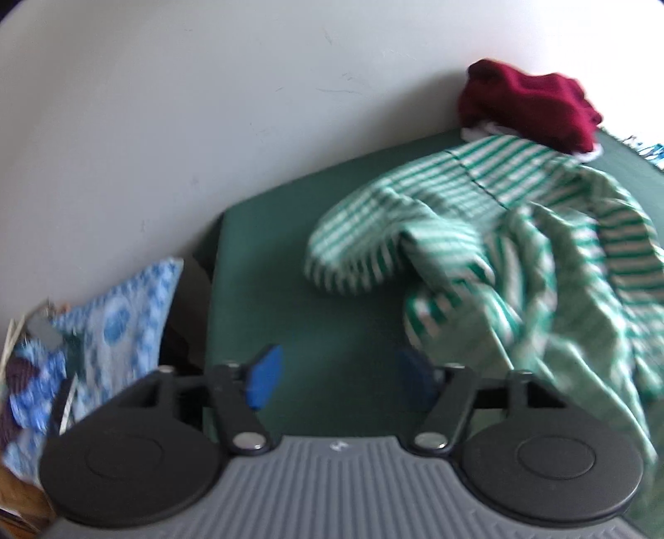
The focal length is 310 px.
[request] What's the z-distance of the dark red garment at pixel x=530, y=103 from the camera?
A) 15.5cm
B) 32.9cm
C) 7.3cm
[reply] B)
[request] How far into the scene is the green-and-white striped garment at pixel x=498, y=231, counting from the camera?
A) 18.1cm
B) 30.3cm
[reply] B)
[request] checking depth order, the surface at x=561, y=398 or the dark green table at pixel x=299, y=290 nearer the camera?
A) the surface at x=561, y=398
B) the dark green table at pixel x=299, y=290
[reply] A)
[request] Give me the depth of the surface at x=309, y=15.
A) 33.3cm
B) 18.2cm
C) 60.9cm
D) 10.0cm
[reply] A)
